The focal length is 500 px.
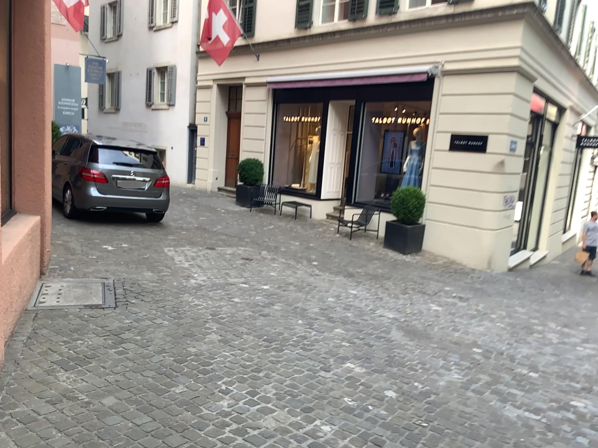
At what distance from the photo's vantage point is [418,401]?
10.8 feet

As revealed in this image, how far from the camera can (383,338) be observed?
15.0 feet

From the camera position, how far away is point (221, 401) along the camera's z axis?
2895 millimetres

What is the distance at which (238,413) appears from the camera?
278 centimetres

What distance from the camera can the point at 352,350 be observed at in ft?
13.4

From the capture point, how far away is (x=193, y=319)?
4.30 meters

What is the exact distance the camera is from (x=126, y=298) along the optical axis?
15.2 feet

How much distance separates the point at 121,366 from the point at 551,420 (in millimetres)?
2857

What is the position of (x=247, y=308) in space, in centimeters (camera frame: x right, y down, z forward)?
(-45, 82, 484)

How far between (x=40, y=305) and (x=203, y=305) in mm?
1387

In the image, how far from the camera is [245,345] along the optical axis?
384cm

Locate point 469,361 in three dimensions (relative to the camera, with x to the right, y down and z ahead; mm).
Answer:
(1512, 1186, 4293)

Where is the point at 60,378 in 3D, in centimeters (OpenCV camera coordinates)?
(-136, 90, 291)

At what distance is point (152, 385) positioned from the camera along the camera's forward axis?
299 cm

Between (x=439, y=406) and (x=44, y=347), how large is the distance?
2.63 m
